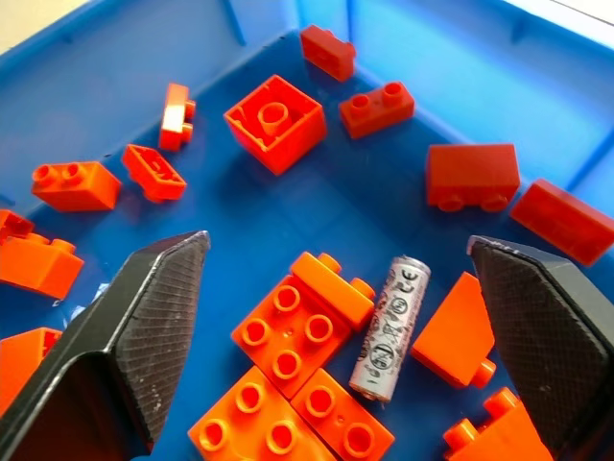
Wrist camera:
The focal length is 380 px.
What distance is the battery at [388, 327] from the camera at?
Answer: 12.4 centimeters
How far from the camera would you say point [117, 322] is?
Answer: 6.0 centimeters
Tell me: point [283, 225] or point [441, 348], which is nearer the camera?
Answer: point [441, 348]
